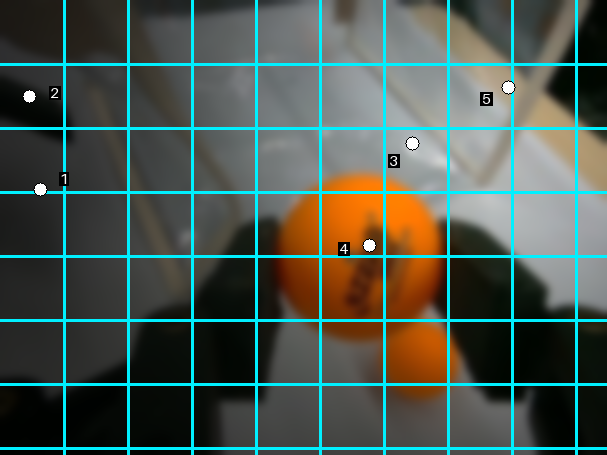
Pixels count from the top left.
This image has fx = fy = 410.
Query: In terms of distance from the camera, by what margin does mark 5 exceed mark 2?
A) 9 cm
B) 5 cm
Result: B) 5 cm
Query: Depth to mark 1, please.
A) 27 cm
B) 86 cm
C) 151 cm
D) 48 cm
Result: A) 27 cm
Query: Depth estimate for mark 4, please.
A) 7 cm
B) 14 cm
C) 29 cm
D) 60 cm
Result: A) 7 cm
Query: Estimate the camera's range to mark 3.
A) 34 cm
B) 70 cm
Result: A) 34 cm
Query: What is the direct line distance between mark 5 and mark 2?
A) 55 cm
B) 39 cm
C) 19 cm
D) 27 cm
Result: D) 27 cm
